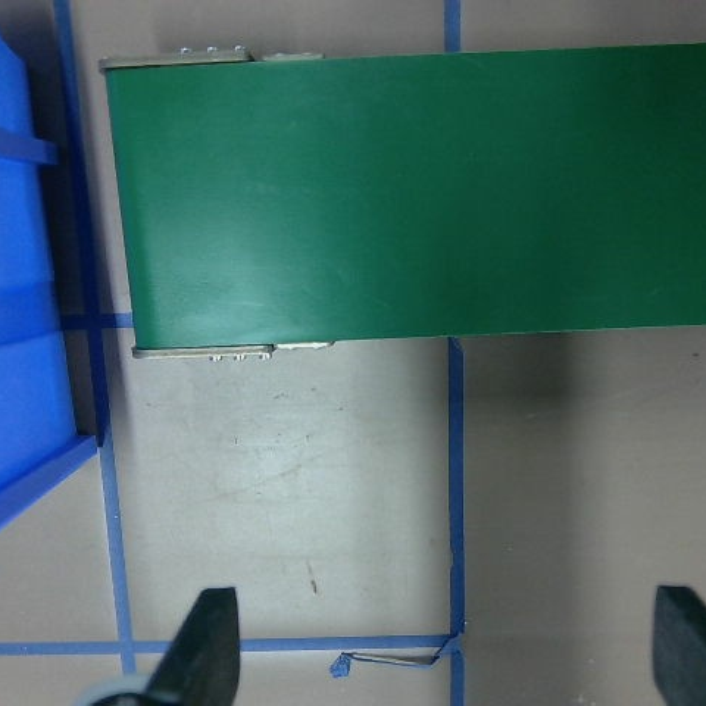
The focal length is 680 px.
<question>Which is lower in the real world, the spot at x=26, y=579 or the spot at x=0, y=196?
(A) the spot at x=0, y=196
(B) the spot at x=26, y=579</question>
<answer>B</answer>
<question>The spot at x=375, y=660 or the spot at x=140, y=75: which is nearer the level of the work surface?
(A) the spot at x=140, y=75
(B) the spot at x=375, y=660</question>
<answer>B</answer>
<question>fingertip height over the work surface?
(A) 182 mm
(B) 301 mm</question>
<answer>B</answer>
